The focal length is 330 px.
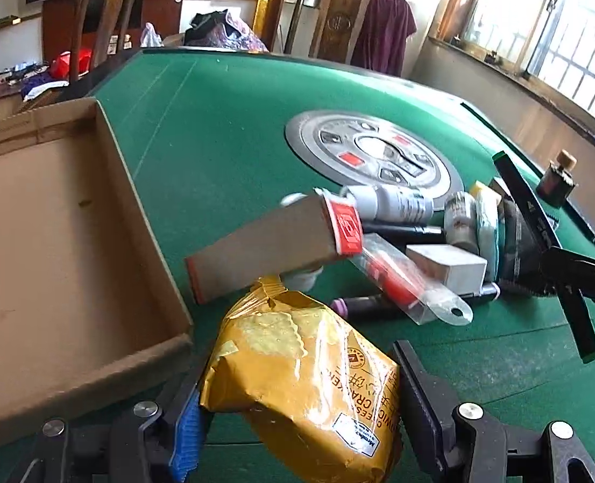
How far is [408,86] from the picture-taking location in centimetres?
71.5

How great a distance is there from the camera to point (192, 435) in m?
0.07

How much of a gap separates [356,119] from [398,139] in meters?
0.07

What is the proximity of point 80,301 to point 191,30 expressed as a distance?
2.06 metres

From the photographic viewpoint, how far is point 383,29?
111.4 cm

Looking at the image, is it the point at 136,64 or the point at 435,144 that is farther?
the point at 136,64

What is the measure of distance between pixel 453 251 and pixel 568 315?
0.333 ft

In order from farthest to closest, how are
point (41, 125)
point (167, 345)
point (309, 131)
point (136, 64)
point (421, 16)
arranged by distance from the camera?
point (421, 16) → point (136, 64) → point (309, 131) → point (41, 125) → point (167, 345)

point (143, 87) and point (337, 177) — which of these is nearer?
point (337, 177)

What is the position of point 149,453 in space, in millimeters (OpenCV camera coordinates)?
(-35, 48, 59)

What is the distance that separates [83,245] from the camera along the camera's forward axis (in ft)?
0.62

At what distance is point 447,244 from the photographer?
0.836 feet

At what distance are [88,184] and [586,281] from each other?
35.4 centimetres

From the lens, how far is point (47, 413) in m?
0.09

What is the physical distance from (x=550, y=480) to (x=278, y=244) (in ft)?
0.44

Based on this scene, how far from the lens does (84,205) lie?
0.21m

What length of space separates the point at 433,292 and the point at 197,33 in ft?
6.75

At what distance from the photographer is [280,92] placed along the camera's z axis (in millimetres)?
480

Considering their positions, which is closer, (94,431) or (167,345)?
(94,431)

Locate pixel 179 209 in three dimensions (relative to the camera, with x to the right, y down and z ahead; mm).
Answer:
(-92, -26, 248)

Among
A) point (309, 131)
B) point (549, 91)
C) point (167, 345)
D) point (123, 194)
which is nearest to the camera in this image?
point (167, 345)

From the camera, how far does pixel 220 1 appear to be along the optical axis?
1762mm

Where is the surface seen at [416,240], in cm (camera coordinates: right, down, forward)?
(9.9, -0.1, 26.6)
